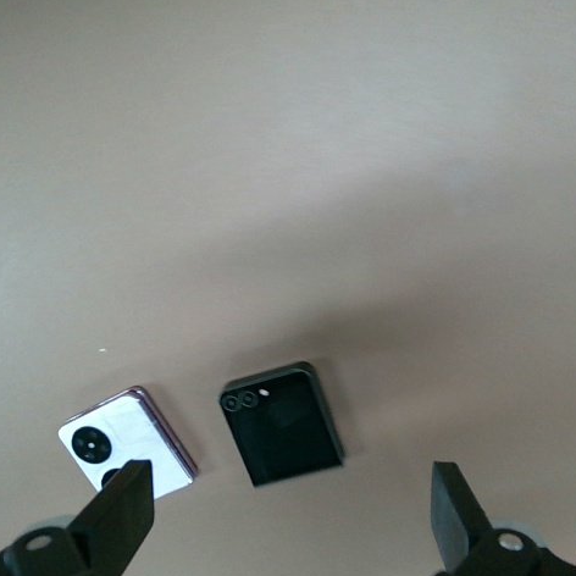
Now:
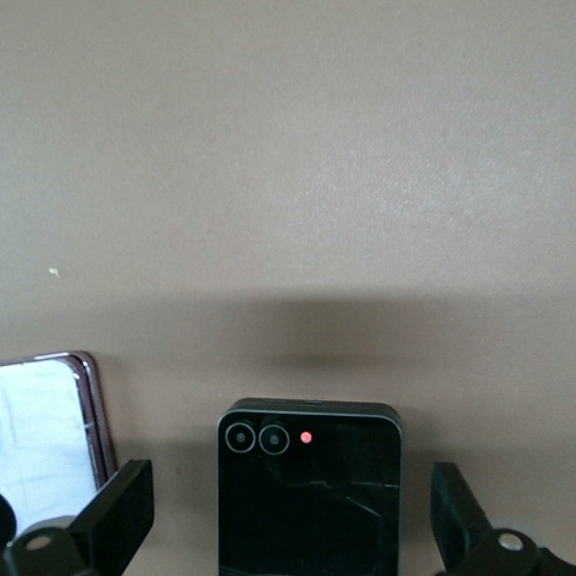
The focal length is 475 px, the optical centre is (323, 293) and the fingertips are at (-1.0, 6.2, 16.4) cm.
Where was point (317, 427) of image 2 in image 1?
[268, 386]
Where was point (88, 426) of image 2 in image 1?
[154, 423]
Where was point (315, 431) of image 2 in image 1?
[269, 387]
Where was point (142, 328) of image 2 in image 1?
[161, 364]
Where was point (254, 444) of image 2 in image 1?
[240, 405]
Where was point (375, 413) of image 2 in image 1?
[294, 369]
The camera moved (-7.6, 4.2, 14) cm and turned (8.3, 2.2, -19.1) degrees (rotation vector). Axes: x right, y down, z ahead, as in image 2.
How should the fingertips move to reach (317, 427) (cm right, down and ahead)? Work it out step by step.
Same point in image 1: (268, 386)
Lens distortion: small
Corrected for the turn = (268, 386) rotated by (-8.3, -2.2, 19.1) degrees = (207, 432)
Disparity in x = 207 - 317 = -110 px
Pixels from centre = 207 - 323 = -116 px
Depth = (focal length * move right - pixels from centre * move ahead) / disparity = (475 * (-7.6) - (-116) * 14) / (-110) = (-3610 - (-1624)) / (-110) = -1986 / (-110) = 18.1 cm
Right of the camera = (x - centre x) * depth / focal length = (317 - 323) * 18.1 / 475 = -0.2 cm
Down from the camera = (y - centre y) * depth / focal length = (427 - 293) * 18.1 / 475 = 5.1 cm
From the fingertips = (right, down, depth) - fingertips = (-0.2, 5.1, 18.1) - (-1.0, 6.2, 16.4) = (0.8, -1.1, 1.7) cm
Between the fingers? no
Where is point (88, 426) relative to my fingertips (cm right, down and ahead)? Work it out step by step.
Same point in image 1: (154, 423)
Lens distortion: small
Corrected for the turn = (154, 423) rotated by (-8.3, -2.2, 19.1) degrees = (78, 431)
Disparity in x = 78 - 88 = -10 px
Pixels from centre = 78 - 323 = -245 px
Depth = (focal length * move right - pixels from centre * move ahead) / disparity = (475 * (-7.6) - (-245) * 14) / (-10) = (-3610 - (-3430)) / (-10) = -180 / (-10) = 18.0 cm
Right of the camera = (x - centre x) * depth / focal length = (88 - 323) * 18.0 / 475 = -8.9 cm
Down from the camera = (y - centre y) * depth / focal length = (426 - 293) * 18.0 / 475 = 5.0 cm
From the fingertips = (right, down, depth) - fingertips = (-8.9, 5.0, 18.0) - (-1.0, 6.2, 16.4) = (-7.9, -1.2, 1.6) cm
Between the fingers? no
